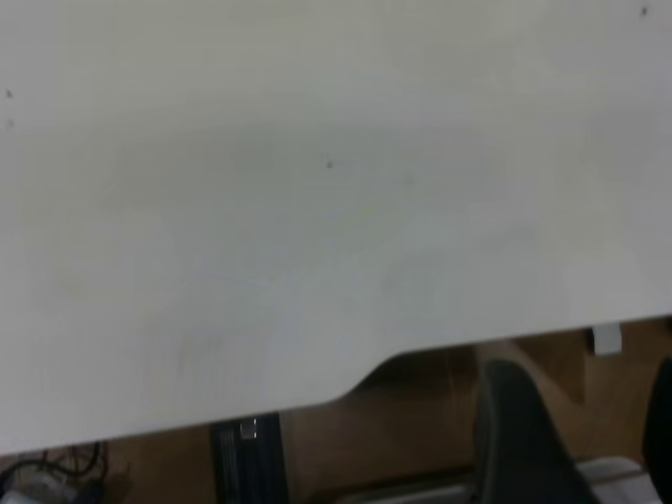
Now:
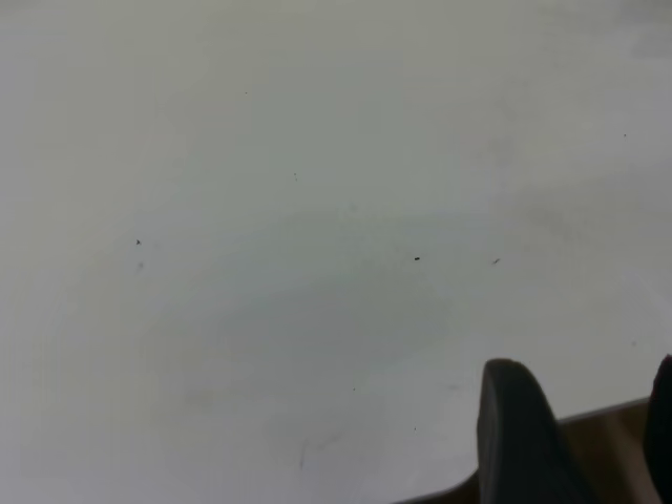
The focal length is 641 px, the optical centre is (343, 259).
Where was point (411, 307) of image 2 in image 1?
[313, 215]
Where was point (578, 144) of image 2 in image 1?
[513, 61]
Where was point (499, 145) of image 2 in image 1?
[434, 46]
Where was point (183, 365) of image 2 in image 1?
[51, 245]
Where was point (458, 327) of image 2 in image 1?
[358, 243]
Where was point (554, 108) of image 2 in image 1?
[498, 14]
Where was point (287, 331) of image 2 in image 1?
[175, 222]
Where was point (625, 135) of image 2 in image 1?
[561, 61]
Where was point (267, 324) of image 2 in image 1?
[153, 212]
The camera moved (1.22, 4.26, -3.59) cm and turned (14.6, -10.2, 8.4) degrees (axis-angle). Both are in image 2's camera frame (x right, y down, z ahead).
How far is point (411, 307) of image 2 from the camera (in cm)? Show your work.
In image 1: (313, 215)
Lens distortion: small
Corrected for the turn = (313, 215) rotated by (-14.6, 10.2, -8.4) degrees = (434, 376)
Parallax in y = 376 − 307 = 69 px
Pixels from centre = 376 − 259 = 117 px
Depth = (focal length × move down − pixels from centre × move ahead) ÷ parallax = (641 × 4.26 − 117 × (-3.59)) ÷ 69 = (2730.66 − (-420.03)) ÷ 69 = 3150.69 ÷ 69 = 45.7 cm
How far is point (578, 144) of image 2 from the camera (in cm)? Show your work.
In image 1: (513, 61)
Lens distortion: small
Corrected for the turn = (513, 61) rotated by (-14.6, 10.2, -8.4) degrees = (610, 193)
Parallax in y = 193 − 144 = 49 px
Pixels from centre = 193 − 259 = -66 px
Depth = (focal length × move down − pixels from centre × move ahead) ÷ parallax = (641 × 4.26 − (-66) × (-3.59)) ÷ 49 = (2730.66 − 236.94) ÷ 49 = 2493.72 ÷ 49 = 50.9 cm
